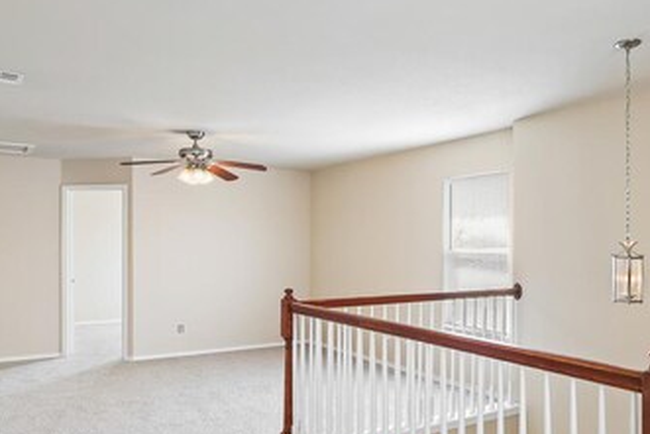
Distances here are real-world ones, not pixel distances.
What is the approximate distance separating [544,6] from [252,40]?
4.64ft

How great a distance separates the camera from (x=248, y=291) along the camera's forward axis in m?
7.58

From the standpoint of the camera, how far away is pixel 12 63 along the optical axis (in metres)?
3.52

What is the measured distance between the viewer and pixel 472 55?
3186 mm

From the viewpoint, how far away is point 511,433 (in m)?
4.24

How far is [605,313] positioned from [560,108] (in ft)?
5.03

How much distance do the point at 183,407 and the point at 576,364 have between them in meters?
3.84

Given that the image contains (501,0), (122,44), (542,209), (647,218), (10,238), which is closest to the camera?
(501,0)

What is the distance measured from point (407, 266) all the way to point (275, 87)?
9.39 ft

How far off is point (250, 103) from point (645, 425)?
3400mm

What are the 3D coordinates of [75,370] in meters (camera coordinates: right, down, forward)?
(-2.58, 1.62, 6.31)

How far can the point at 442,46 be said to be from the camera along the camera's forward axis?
3052 millimetres

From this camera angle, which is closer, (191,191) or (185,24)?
(185,24)

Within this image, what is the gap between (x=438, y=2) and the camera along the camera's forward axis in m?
2.53

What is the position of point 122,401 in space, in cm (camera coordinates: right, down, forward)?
(-172, 159, 512)

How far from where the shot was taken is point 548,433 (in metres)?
2.03

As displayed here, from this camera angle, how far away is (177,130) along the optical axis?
5.29 meters

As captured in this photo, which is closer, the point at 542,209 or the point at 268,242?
the point at 542,209

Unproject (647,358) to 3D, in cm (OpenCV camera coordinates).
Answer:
(212, 93, 365)

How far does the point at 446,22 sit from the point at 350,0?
493 mm

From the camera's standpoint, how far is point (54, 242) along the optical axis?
6944mm

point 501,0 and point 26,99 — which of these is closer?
point 501,0

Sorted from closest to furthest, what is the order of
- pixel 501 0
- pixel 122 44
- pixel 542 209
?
pixel 501 0 → pixel 122 44 → pixel 542 209
